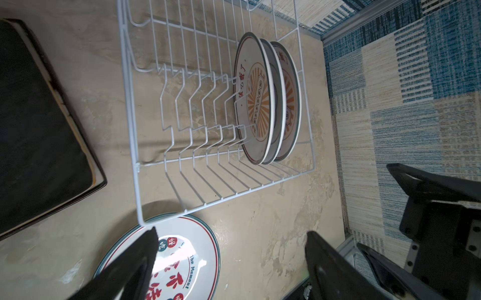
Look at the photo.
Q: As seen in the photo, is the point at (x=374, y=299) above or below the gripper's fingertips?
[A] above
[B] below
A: B
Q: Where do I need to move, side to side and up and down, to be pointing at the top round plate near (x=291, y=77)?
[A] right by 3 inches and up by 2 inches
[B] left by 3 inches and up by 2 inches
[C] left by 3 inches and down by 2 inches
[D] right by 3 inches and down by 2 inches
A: A
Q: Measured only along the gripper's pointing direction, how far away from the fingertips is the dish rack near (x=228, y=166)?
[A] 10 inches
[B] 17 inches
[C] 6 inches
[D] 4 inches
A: A
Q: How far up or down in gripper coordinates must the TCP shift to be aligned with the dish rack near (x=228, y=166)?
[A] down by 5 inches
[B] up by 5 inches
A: A
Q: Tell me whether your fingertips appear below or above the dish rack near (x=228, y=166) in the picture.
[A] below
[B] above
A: A
